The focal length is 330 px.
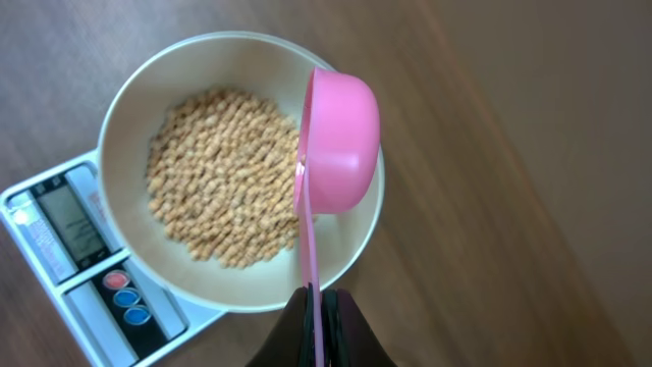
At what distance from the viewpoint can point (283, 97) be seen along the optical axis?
0.837 ft

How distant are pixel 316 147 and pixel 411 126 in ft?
0.891

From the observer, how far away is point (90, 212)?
23.1 cm

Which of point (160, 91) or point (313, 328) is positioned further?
point (160, 91)

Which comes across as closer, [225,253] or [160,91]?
[160,91]

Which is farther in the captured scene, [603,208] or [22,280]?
[603,208]

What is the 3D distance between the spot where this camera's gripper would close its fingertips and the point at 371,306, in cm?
24.3

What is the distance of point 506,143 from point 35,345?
510 millimetres

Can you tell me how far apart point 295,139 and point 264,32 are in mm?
141

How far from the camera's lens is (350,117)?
135 millimetres

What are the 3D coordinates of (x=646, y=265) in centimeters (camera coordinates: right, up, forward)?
(37.3, -9.5, 37.7)

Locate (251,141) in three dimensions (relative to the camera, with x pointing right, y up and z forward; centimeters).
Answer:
(-5.2, 3.0, 23.9)

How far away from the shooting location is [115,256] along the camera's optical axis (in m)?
0.231

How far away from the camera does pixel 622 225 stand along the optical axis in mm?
377

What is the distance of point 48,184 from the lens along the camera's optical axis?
0.226 m

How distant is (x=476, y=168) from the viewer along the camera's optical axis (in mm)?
404

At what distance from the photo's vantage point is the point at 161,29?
29.3 centimetres

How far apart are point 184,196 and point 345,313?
0.597ft

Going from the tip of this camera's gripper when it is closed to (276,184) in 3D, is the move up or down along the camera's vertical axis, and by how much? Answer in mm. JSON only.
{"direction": "up", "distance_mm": 34}

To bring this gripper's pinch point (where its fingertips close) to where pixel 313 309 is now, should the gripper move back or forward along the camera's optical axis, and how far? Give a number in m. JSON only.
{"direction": "back", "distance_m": 0.018}

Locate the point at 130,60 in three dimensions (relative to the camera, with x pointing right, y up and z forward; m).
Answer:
(-0.163, 0.104, 0.279)

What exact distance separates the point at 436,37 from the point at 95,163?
0.401 metres

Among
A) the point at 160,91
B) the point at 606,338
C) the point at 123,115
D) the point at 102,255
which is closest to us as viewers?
the point at 123,115

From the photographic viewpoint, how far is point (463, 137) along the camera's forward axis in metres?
0.406

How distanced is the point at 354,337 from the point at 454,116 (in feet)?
1.292

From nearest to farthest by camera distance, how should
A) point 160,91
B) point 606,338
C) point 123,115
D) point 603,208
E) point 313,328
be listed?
point 313,328 < point 123,115 < point 160,91 < point 603,208 < point 606,338

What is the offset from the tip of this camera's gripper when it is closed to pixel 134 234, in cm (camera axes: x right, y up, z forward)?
(-10.3, 0.6, 8.6)
